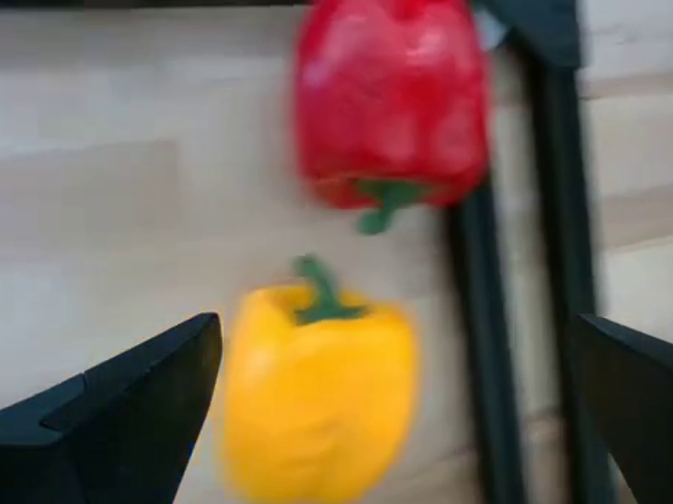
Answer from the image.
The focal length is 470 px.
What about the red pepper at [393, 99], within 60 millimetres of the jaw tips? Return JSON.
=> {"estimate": false}
